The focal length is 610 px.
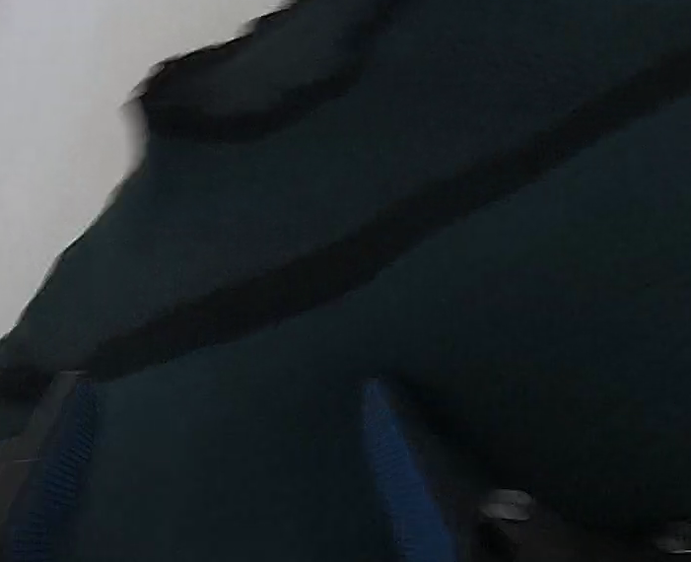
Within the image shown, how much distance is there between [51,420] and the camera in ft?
0.30

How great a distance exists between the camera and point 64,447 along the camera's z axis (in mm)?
92

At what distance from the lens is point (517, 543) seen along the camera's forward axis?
71 mm

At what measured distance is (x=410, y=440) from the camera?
0.10 meters

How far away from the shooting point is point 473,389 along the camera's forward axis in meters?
0.11

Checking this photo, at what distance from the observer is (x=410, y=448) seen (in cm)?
9.7

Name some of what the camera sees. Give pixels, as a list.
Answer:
- blurred garment [644, 185]
